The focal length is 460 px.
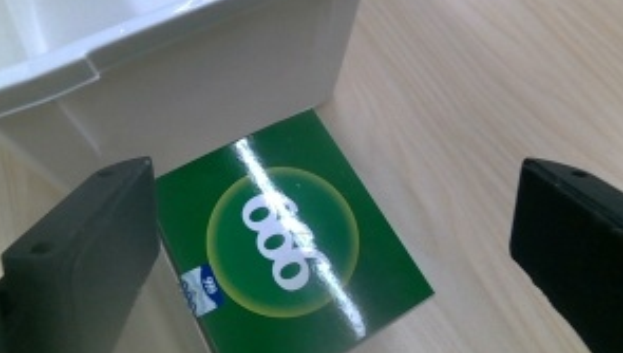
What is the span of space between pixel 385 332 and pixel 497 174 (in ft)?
0.36

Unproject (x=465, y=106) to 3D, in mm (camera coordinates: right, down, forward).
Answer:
(92, -42, 278)

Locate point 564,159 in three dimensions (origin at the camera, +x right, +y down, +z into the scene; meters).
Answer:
(0.146, -0.010, 0.269)

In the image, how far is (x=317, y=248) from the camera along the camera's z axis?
0.16 metres

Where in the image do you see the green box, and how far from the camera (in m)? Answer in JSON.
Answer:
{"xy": [296, 252], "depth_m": 0.162}

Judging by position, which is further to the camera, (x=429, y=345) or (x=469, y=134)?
(x=469, y=134)

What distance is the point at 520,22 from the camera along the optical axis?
30.5cm

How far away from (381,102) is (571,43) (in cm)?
13.8

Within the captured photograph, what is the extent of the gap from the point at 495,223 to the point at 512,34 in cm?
13.1

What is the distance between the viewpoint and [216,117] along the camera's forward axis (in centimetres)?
21.0

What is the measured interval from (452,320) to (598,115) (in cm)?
15.8

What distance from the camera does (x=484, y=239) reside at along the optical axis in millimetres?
248

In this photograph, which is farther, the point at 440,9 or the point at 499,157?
the point at 440,9

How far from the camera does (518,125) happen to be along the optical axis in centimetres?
27.5

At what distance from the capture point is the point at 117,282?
3.10 inches

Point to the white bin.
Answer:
(110, 15)

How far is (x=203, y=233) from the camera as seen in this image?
0.16 m

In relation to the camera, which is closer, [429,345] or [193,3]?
[193,3]

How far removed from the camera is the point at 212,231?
163mm
